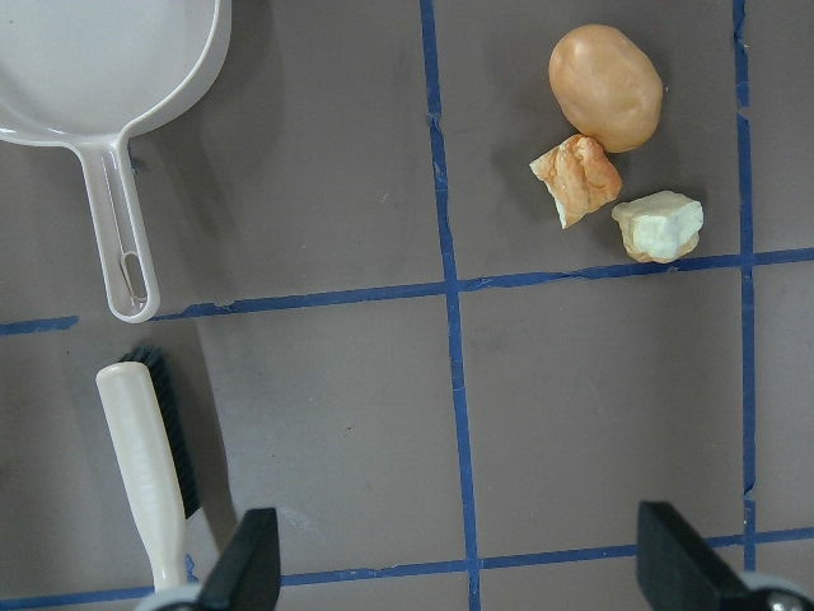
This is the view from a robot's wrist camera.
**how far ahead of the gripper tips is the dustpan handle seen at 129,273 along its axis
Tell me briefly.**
The dustpan handle seen at 129,273: 25.7 centimetres.

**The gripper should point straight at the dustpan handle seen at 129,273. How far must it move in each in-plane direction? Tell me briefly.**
About 21.0 centimetres to the left and 5.5 centimetres up.

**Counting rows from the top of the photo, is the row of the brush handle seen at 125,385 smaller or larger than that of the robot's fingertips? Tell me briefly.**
The row number is smaller for the brush handle seen at 125,385.

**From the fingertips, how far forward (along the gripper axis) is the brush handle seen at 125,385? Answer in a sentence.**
That'd be 27.2 centimetres.

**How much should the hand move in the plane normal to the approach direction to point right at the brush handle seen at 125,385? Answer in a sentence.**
The sideways and vertical offset from the gripper's axis to the brush handle seen at 125,385 is 22.4 centimetres to the left and 2.8 centimetres down.

